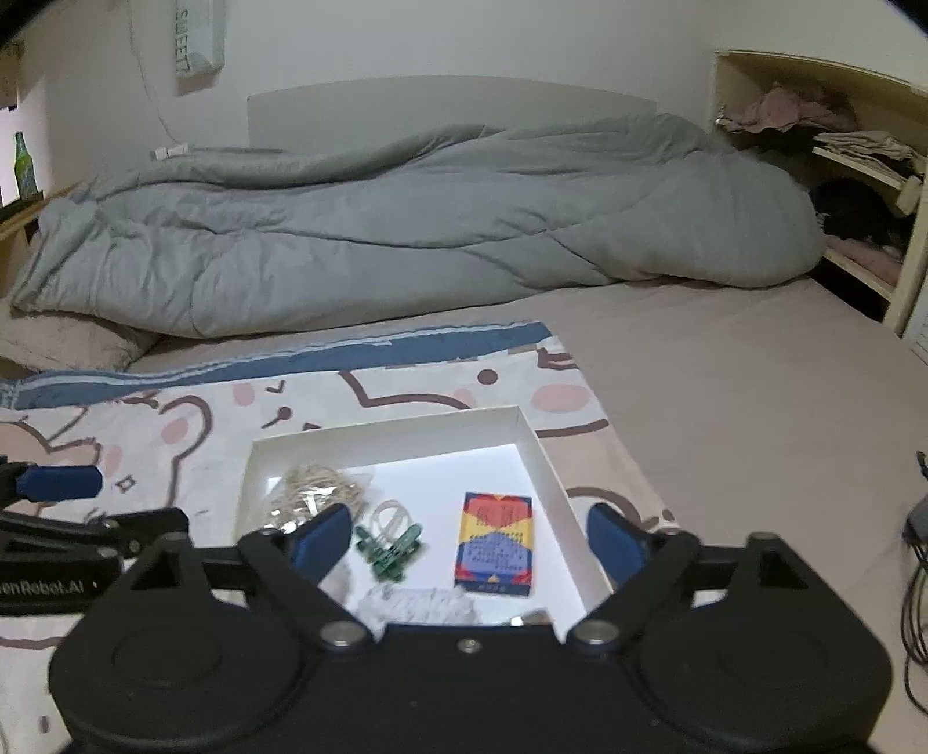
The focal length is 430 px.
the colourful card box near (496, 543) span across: 6.2 centimeters
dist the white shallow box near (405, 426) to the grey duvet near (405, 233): 39.6 centimeters
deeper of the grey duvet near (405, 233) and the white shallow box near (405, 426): the grey duvet
